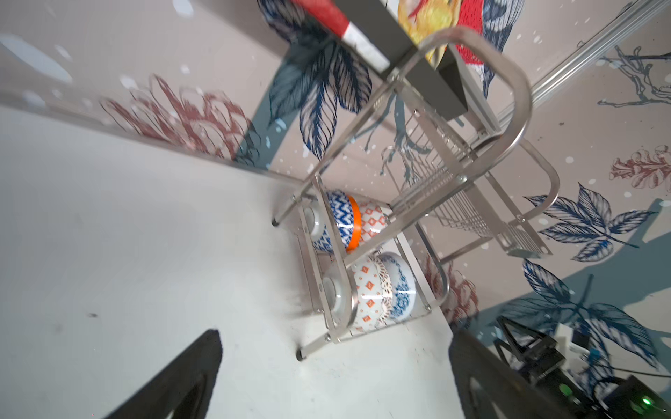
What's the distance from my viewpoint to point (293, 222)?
Approx. 0.522 meters
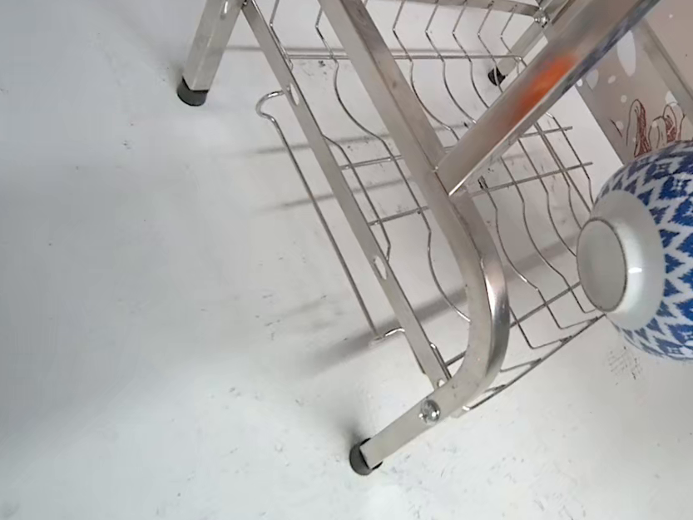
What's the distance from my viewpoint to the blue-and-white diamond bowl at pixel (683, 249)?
Approx. 0.231 meters
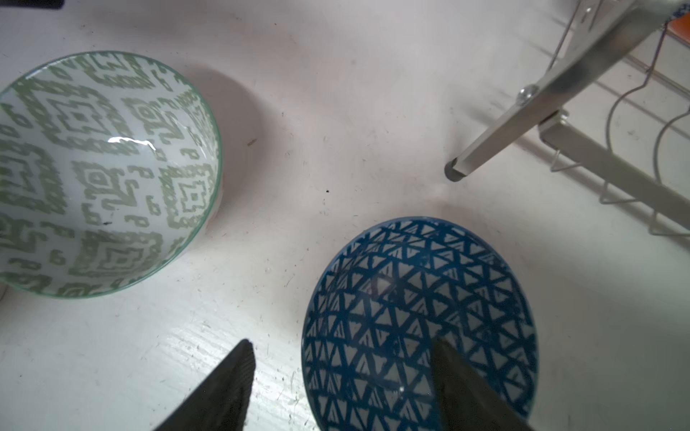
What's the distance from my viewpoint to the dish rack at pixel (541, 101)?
Approx. 0.112 meters
